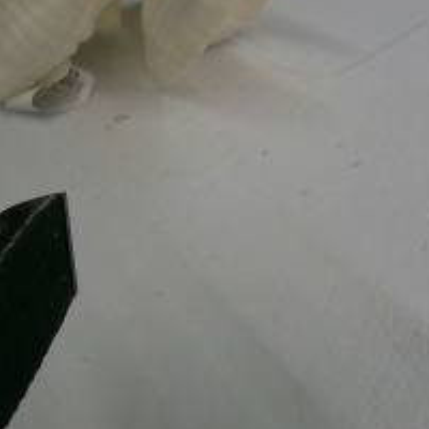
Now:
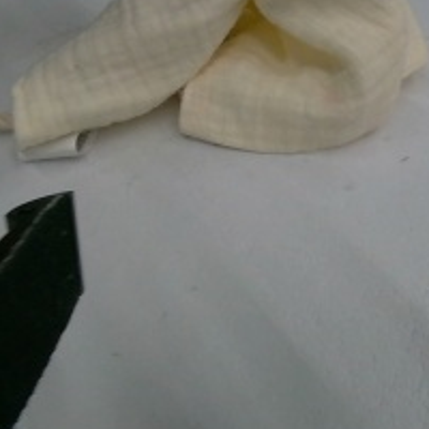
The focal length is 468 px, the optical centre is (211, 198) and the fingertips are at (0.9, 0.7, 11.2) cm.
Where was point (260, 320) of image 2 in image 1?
[227, 322]
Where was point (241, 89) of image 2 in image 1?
[189, 101]
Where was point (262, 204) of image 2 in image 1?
[222, 212]
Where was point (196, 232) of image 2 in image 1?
[160, 239]
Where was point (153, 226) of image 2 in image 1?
[119, 234]
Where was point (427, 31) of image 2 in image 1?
[378, 45]
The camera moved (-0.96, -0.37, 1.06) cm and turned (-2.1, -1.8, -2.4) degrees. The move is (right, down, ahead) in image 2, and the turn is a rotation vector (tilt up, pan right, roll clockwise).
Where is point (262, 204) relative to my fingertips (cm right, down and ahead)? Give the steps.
In image 1: (222, 212)
Lens distortion: small
With the camera's turn undone = (222, 212) rotated by (2.1, 1.8, 2.4) degrees = (236, 196)
Shift in x = 236 - 262 = -26 px
Pixels from centre = 236 - 211 = 25 px
Depth = (focal length × move right - pixels from centre × move ahead) / shift = (468 × (-0.96) - 25 × 1.06) / (-26) = (-449.28 - 26.5) / (-26) = -475.78 / (-26) = 18.3 cm
Right of the camera = (x - centre x) × depth / focal length = (262 - 211) × 18.3 / 468 = 2.0 cm
Down from the camera = (y - centre y) × depth / focal length = (204 - 198) × 18.3 / 468 = 0.2 cm
From the fingertips = (right, down, depth) - fingertips = (2.0, 0.2, 18.3) - (0.9, 0.7, 11.2) = (1.1, -0.5, 7.1) cm
Between the fingers? no
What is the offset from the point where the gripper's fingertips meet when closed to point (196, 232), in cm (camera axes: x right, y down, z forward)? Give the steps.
In image 1: (160, 239)
Lens distortion: small
With the camera's turn undone = (160, 239) rotated by (2.1, 1.8, 2.4) degrees = (174, 220)
Shift in x = 174 - 196 = -22 px
Pixels from centre = 174 - 211 = -37 px
Depth = (focal length × move right - pixels from centre × move ahead) / shift = (468 × (-0.96) - (-37) × 1.06) / (-22) = (-449.28 - (-39.22)) / (-22) = -410.06 / (-22) = 18.6 cm
Right of the camera = (x - centre x) × depth / focal length = (196 - 211) × 18.6 / 468 = -0.6 cm
Down from the camera = (y - centre y) × depth / focal length = (232 - 198) × 18.6 / 468 = 1.4 cm
From the fingertips = (right, down, depth) - fingertips = (-0.6, 1.4, 18.6) - (0.9, 0.7, 11.2) = (-1.5, 0.7, 7.4) cm
Between the fingers? no
